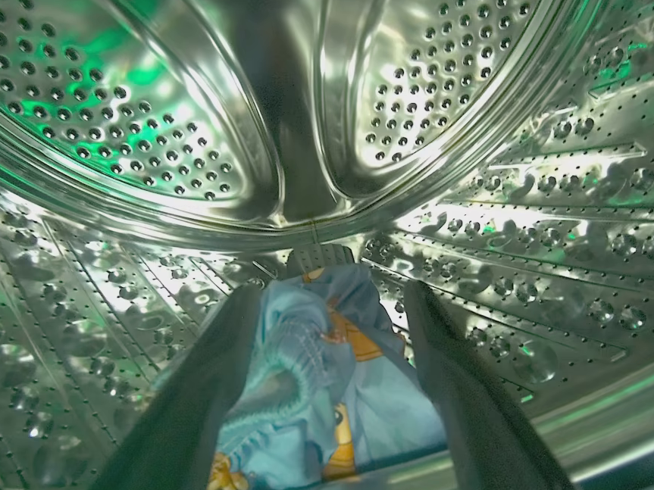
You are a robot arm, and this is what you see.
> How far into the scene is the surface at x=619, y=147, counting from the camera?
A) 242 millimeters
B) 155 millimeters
A) 242 millimeters
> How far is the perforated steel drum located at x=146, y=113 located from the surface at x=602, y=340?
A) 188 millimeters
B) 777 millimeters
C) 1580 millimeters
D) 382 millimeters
D) 382 millimeters
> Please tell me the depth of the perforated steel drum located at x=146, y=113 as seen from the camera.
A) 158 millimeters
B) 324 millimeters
B) 324 millimeters
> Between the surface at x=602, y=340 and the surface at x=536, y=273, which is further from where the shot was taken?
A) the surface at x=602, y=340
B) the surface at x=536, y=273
B) the surface at x=536, y=273
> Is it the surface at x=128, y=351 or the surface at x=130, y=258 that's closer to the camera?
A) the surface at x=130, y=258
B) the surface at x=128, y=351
B) the surface at x=128, y=351
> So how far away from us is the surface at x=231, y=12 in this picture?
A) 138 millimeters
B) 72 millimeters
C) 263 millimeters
C) 263 millimeters
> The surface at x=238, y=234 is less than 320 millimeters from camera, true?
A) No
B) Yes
A) No
